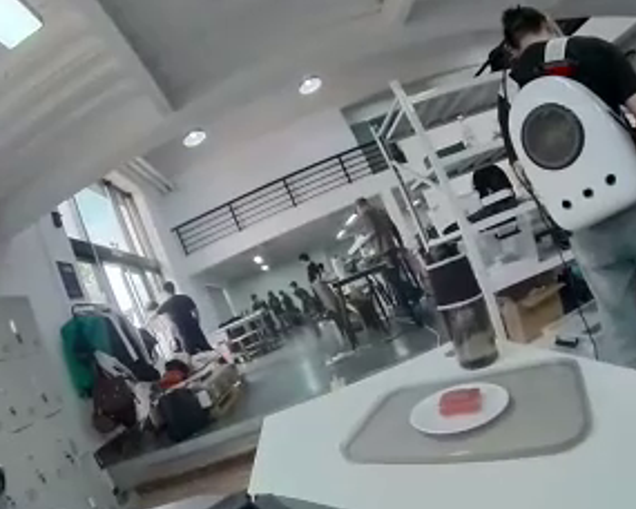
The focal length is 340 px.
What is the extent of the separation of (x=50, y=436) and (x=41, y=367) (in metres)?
0.498

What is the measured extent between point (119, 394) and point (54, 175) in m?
1.973

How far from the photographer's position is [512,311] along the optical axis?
1.951 meters

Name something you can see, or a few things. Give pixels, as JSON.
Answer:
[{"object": "white backpack", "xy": [576, 135]}]

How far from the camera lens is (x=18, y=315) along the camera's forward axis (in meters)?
1.717

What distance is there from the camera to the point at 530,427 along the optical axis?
0.372 m

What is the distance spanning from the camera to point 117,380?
96.88 inches

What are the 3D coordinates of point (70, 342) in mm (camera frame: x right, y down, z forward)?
(-2266, 737, 2498)

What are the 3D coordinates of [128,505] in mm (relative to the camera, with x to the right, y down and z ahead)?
(-1371, 1838, 1786)

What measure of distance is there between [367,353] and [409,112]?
6.900 ft

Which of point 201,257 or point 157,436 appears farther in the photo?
point 201,257

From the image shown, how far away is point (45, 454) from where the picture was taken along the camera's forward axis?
1.361m

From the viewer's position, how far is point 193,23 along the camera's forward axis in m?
1.931

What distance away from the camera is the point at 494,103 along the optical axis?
8.346 ft

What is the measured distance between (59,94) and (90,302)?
2.317 meters

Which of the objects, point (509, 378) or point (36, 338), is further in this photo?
point (36, 338)

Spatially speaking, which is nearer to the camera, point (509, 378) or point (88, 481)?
point (509, 378)

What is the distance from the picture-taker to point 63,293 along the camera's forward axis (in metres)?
2.849
